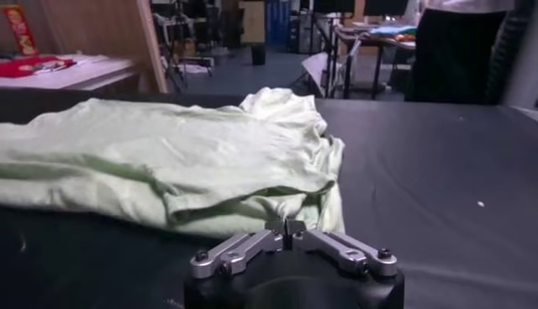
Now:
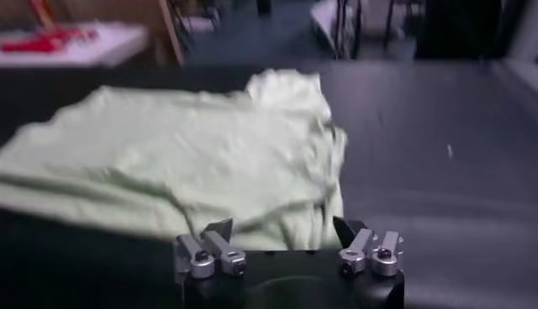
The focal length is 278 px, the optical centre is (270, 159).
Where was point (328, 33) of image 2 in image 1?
[318, 83]
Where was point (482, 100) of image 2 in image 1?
[502, 143]
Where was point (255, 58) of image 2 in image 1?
hidden
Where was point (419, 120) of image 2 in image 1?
[431, 163]
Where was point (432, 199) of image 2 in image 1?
[474, 277]
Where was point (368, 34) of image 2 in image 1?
[357, 87]
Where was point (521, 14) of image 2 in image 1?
[511, 67]
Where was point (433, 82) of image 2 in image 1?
[439, 122]
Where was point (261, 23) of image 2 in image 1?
[254, 71]
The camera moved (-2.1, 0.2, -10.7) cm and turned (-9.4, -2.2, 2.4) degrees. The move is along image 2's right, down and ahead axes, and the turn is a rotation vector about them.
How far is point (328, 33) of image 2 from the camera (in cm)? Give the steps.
Match in image 1: (318, 83)
Lens distortion: small
Corrected for the turn = (318, 83) rotated by (9.4, 2.2, -2.4) degrees = (328, 28)
Shift in y = 28 - 33 = -5 px, too small to triangulate
Depth: about 306.1 cm
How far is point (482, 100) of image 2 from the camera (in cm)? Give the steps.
Match in image 1: (502, 143)
Lens distortion: small
Corrected for the turn = (502, 143) rotated by (9.4, 2.2, -2.4) degrees = (525, 84)
Shift in x = 525 - 482 = 43 px
Pixels from centre = 525 - 270 = 255 px
Depth = (focal length * move right - pixels from centre * move ahead) / shift = (278 * (-2.1) - 255 * (-10.7)) / 43 = (-583.8 - (-2728.5)) / 43 = 2144.7 / 43 = 49.9 cm
